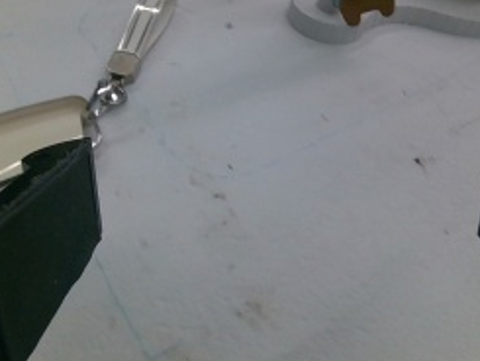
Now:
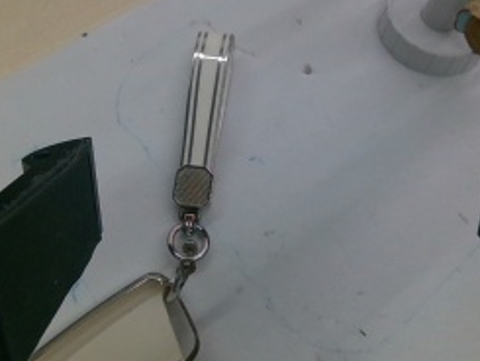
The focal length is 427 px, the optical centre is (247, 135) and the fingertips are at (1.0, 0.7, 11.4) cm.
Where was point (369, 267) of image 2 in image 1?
[245, 133]
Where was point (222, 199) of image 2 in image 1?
[143, 81]
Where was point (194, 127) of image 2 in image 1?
[132, 32]
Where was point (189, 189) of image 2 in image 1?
[120, 64]
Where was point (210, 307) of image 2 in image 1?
[117, 136]
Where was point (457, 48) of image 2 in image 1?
[337, 21]
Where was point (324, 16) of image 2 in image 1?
[249, 1]
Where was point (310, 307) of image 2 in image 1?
[194, 147]
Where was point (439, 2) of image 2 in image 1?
out of view
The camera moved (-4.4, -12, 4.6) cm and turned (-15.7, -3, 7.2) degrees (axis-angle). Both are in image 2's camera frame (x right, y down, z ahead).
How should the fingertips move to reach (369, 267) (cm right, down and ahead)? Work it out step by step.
Same point in image 1: (245, 133)
Lens distortion: small
With the camera's turn undone = (245, 133) rotated by (15.7, 3, -7.2) degrees = (260, 12)
Shift in y = 12 - 267 = -255 px
Pixels from centre = 12 - 135 = -123 px
Depth = (focal length * move down - pixels from centre * move ahead) / shift = (427 * (-12) - (-123) * 4.6) / (-255) = (-5124 - (-565.8)) / (-255) = -4558.2 / (-255) = 17.9 cm
Right of the camera = (x - centre x) * depth / focal length = (369 - 247) * 17.9 / 427 = 5.1 cm
Down from the camera = (y - centre y) * depth / focal length = (267 - 135) * 17.9 / 427 = 5.5 cm
Offset = (right, down, depth) - fingertips = (5.1, 5.5, 17.9) - (1.0, 0.7, 11.4) = (4.1, 4.8, 6.5) cm
Would closing now pinch that exact spot? no
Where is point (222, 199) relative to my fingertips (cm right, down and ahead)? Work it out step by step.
Same point in image 1: (143, 81)
Lens distortion: small
With the camera's turn undone = (143, 81) rotated by (15.7, 3, -7.2) degrees = (146, -30)
Shift in y = -30 - 199 = -229 px
Pixels from centre = -30 - 135 = -165 px
Depth = (focal length * move down - pixels from centre * move ahead) / shift = (427 * (-12) - (-165) * 4.6) / (-229) = (-5124 - (-759)) / (-229) = -4365 / (-229) = 19.1 cm
Right of the camera = (x - centre x) * depth / focal length = (222 - 247) * 19.1 / 427 = -1.1 cm
Down from the camera = (y - centre y) * depth / focal length = (199 - 135) * 19.1 / 427 = 2.9 cm
Offset = (right, down, depth) - fingertips = (-1.1, 2.9, 19.1) - (1.0, 0.7, 11.4) = (-2.1, 2.2, 7.7) cm
Would closing now pinch that exact spot? no
